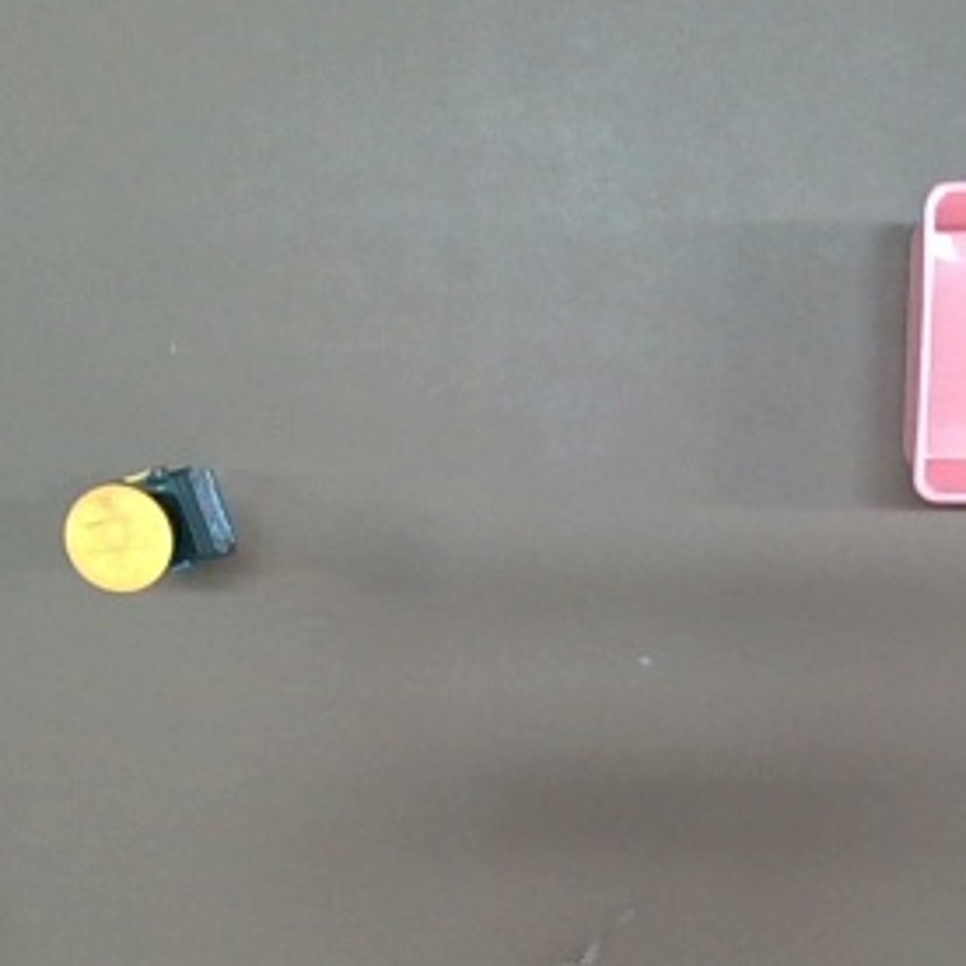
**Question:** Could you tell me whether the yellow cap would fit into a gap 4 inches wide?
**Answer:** Yes.

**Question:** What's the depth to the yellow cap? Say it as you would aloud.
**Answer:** Nineteen inches.

